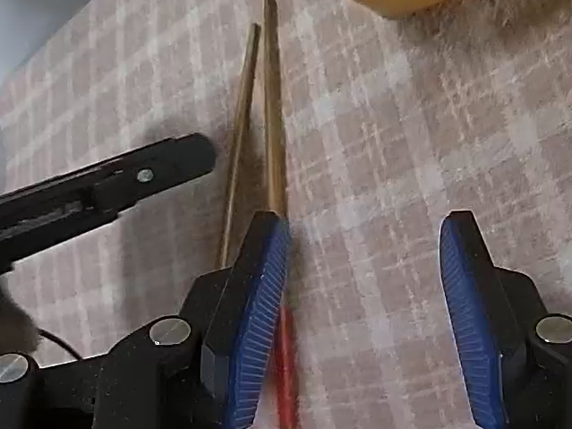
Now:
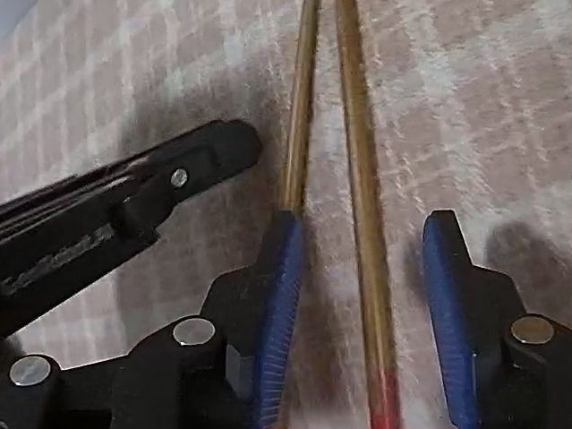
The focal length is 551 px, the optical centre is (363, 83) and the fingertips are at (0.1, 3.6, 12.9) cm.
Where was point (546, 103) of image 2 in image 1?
[387, 127]
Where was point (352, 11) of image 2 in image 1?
[276, 64]
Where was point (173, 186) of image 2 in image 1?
[139, 181]
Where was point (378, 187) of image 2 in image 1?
[285, 183]
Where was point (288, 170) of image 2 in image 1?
[232, 173]
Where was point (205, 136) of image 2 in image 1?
[170, 146]
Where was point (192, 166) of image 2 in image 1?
[158, 167]
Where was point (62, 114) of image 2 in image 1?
[68, 133]
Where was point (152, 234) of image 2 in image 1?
[116, 212]
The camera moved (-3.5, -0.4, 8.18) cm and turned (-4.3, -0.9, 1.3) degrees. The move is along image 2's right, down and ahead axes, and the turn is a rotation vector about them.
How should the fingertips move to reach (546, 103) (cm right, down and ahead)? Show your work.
Same point in image 1: (387, 127)
Lens distortion: small
Corrected for the turn = (387, 127) rotated by (4.3, 0.9, -1.3) degrees = (396, 85)
Parallax in x = 396 - 546 = -150 px
Pixels from centre = 396 - 363 = 33 px
Depth = (focal length · move right - pixels from centre · move ahead) / parallax = (551 · (-3.5) - 33 · 8.18) / (-150) = (-1928.5 - 269.94) / (-150) = -2198.44 / (-150) = 14.7 cm
Right of the camera ≈ 5.1 cm
Down from the camera ≈ 0.6 cm
From the fingertips = (right, down, depth) - fingertips = (5.1, 0.6, 14.7) - (0.1, 3.6, 12.9) = (5.0, -3.0, 1.8) cm
If I closed now, would that point be between the fingertips? no
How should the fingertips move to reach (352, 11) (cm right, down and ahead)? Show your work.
Same point in image 1: (276, 64)
Lens distortion: small
Corrected for the turn = (276, 64) rotated by (4.3, 0.9, -1.3) degrees = (284, 24)
Parallax in x = 284 - 352 = -68 px
Pixels from centre = 284 - 363 = -79 px
Depth = (focal length · move right - pixels from centre · move ahead) / parallax = (551 · (-3.5) - (-79) · 8.18) / (-68) = (-1928.5 - (-646.22)) / (-68) = -1282.28 / (-68) = 18.9 cm
Right of the camera = (x - centre x) · depth / focal length = (352 - 363) · 18.9 / 551 = -0.4 cm
Down from the camera = (y - centre y) · depth / focal length = (11 - 83) · 18.9 / 551 = -2.5 cm
From the fingertips = (right, down, depth) - fingertips = (-0.4, -2.5, 18.9) - (0.1, 3.6, 12.9) = (-0.5, -6.1, 6.0) cm
If I closed now, would that point be between the fingertips? no
